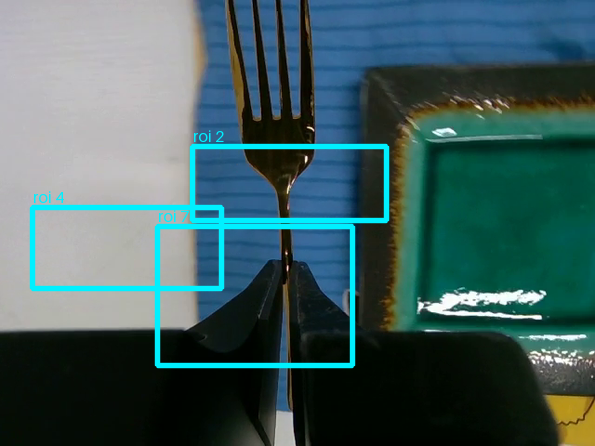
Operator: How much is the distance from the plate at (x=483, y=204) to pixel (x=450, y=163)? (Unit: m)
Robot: 0.034 metres
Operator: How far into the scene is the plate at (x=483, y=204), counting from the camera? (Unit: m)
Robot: 0.226 metres
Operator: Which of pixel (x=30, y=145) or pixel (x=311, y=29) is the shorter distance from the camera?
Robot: pixel (x=311, y=29)
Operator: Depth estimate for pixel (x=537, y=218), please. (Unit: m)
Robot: 0.224 metres
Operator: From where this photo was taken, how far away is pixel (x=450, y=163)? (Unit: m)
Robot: 0.222 metres
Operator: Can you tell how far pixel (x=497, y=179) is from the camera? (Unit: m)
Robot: 0.221 metres
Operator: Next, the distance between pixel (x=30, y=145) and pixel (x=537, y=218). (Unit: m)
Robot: 0.352 metres
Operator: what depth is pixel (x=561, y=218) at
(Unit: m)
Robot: 0.222 metres
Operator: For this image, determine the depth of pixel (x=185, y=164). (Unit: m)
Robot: 0.252 metres
